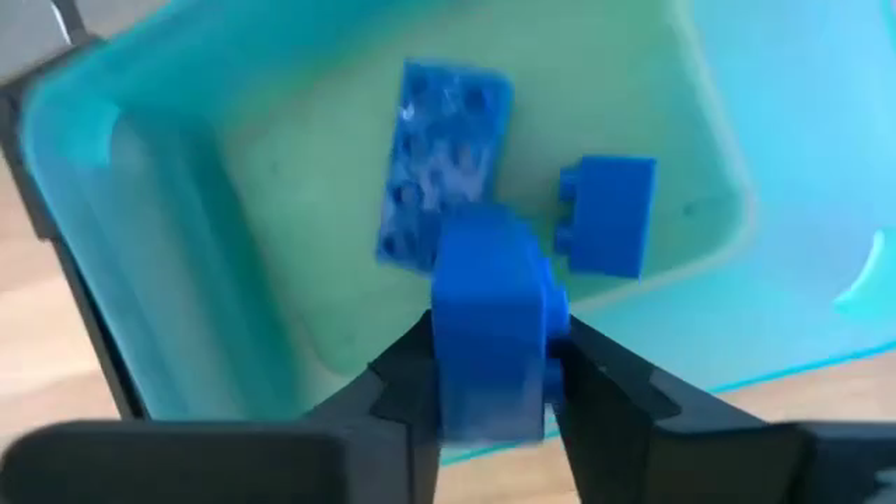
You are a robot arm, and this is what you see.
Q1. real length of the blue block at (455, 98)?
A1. 2.5 in.

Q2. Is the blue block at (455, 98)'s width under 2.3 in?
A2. Yes.

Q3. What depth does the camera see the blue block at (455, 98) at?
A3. 5.3 in.

